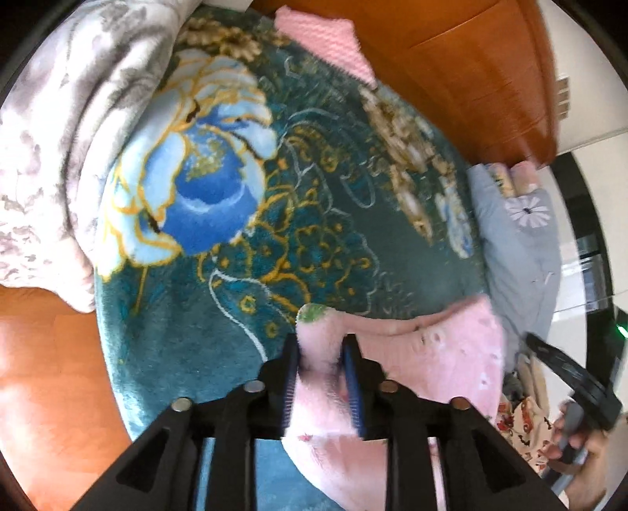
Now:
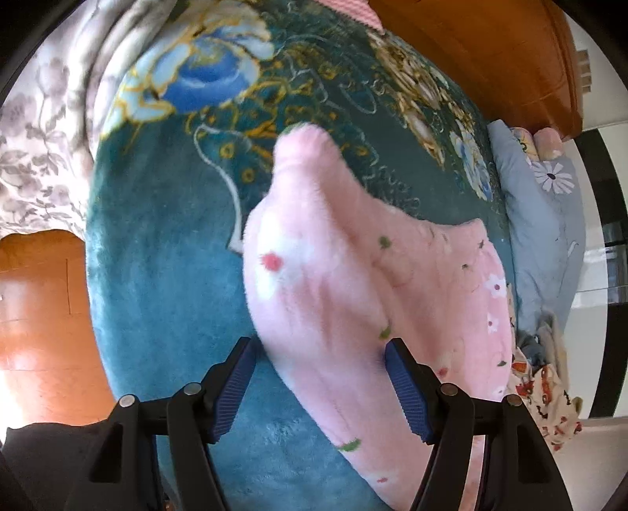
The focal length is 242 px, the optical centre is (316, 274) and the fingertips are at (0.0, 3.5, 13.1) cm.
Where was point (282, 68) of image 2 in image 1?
[287, 170]
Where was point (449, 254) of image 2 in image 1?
[441, 351]
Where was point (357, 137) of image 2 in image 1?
[361, 247]
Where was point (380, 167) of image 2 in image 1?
[380, 275]
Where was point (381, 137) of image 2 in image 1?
[379, 235]
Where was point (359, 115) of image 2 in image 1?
[360, 214]
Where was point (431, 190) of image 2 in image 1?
[422, 276]
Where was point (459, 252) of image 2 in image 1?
[451, 342]
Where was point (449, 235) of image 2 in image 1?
[442, 330]
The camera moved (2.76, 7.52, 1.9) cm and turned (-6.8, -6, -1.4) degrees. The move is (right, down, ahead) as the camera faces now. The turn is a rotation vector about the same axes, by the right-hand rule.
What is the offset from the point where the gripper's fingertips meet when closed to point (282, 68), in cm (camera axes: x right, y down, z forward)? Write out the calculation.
Same point in image 1: (287, 170)
Lens distortion: too large to triangulate
Estimated depth ~ 15.5 cm
Right of the camera ~ -3.0 cm
Down from the camera ~ -18.2 cm
Offset = (right, down, depth) - fingertips = (-3.0, -18.2, 15.5) - (0.0, 3.5, 13.1) = (-3.0, -21.7, 2.4) cm
Is that point where the fingertips would close? no
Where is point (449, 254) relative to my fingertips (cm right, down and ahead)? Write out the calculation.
Same point in image 1: (441, 351)
Lens distortion: too large to triangulate
Estimated depth ~ 21.2 cm
Right of the camera ~ 13.0 cm
Down from the camera ~ -2.0 cm
Offset = (right, down, depth) - fingertips = (13.0, -2.0, 21.2) - (0.0, 3.5, 13.1) = (13.0, -5.5, 8.1) cm
Is that point where the fingertips would close? no
